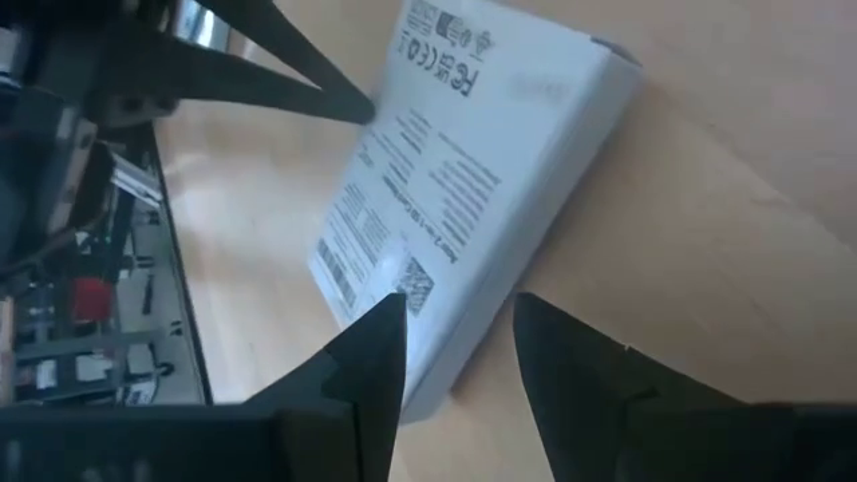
Question: In this image, is the packet @ (449,382) less than 6 centimetres from the tips of the fingers? (yes/no)
Answer: yes

